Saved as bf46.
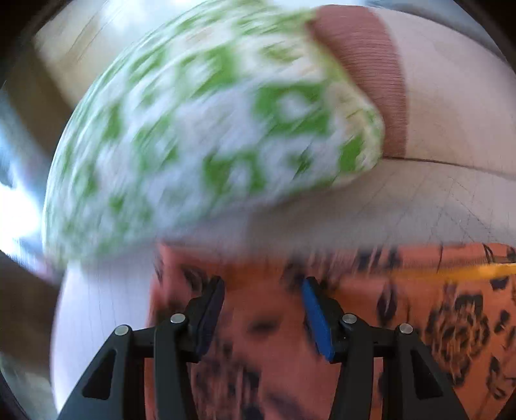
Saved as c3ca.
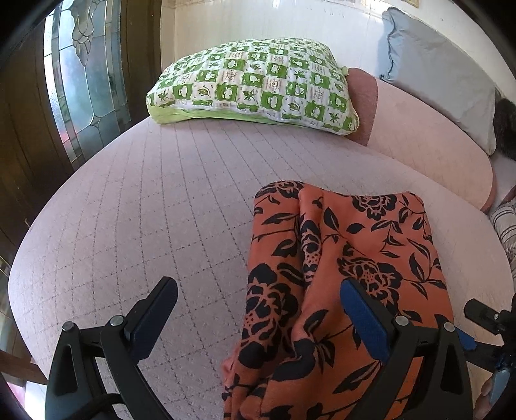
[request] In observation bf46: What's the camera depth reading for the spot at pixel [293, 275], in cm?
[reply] 13.0cm
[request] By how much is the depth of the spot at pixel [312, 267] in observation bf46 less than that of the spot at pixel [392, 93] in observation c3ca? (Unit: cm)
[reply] 27.4cm
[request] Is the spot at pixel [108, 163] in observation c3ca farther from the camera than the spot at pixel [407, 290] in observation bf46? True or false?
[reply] true
